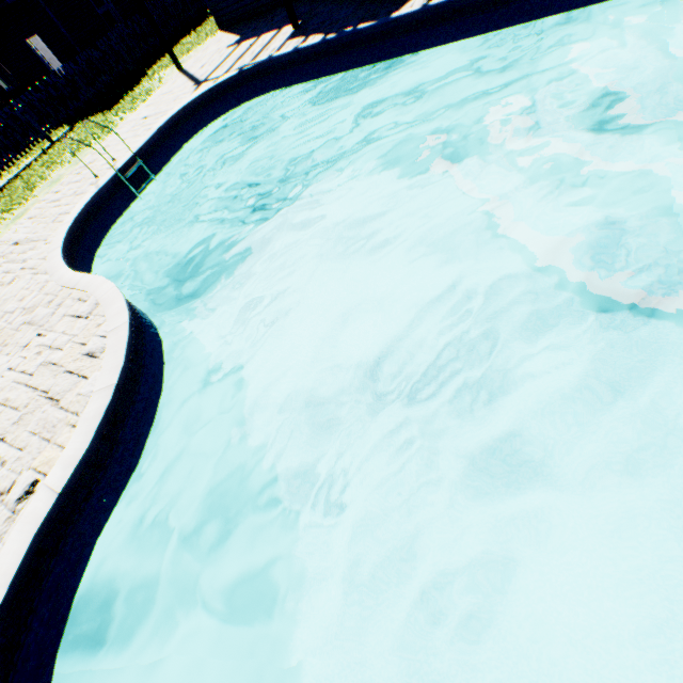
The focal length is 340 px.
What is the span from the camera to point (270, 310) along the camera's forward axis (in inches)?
293

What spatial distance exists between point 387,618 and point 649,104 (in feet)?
26.8

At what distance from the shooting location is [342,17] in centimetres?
867

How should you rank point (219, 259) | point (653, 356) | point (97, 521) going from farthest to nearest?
point (219, 259) → point (653, 356) → point (97, 521)

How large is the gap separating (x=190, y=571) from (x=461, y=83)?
10746 mm

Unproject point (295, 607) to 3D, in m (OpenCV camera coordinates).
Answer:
(-0.59, 3.36, 4.30)

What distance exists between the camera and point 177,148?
9281 millimetres

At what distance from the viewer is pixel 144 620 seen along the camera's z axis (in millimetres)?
3975

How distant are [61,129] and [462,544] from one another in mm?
18556

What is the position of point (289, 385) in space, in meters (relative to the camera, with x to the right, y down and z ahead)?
(-0.94, 0.80, 6.18)

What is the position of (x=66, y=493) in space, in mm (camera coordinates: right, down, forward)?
(-2662, 1473, 3309)

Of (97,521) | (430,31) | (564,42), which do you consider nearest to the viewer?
(97,521)

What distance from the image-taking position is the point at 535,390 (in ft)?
15.6

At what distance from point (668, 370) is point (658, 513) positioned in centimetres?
179

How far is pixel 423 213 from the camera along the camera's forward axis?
24.5ft

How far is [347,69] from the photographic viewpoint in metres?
8.34

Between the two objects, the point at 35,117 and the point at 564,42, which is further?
the point at 35,117

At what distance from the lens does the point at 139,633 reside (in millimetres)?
3879

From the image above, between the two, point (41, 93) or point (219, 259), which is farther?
point (41, 93)

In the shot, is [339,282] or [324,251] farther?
[324,251]

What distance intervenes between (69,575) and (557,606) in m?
4.92

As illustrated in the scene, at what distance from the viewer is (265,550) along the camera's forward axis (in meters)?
4.80

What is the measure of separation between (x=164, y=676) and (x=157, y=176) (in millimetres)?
9915
